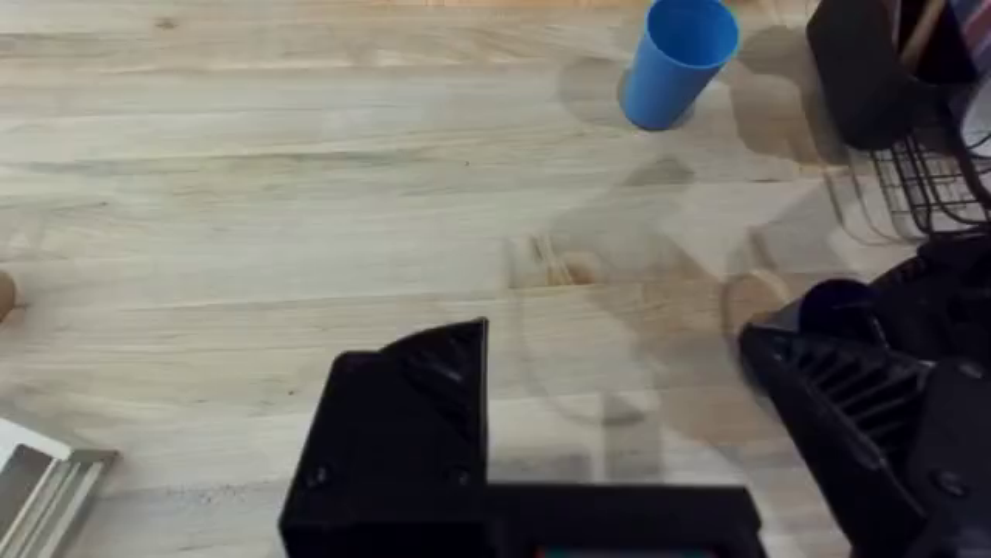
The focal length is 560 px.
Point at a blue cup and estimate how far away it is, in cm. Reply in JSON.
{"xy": [689, 39], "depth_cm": 49.1}
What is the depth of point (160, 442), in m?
0.427
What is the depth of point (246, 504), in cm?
41.7
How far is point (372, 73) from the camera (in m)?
0.538
